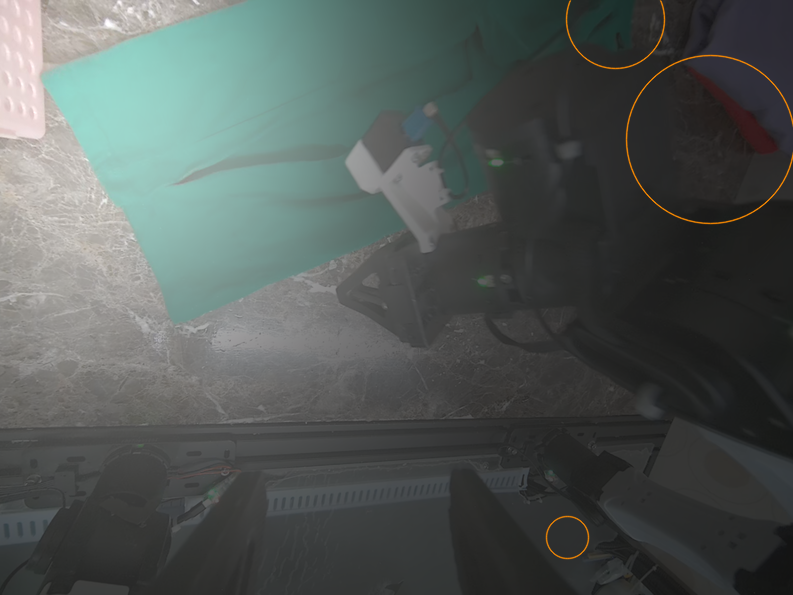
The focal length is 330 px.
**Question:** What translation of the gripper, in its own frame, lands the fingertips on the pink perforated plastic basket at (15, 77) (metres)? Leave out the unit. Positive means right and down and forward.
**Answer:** [-0.234, -0.111, 0.207]

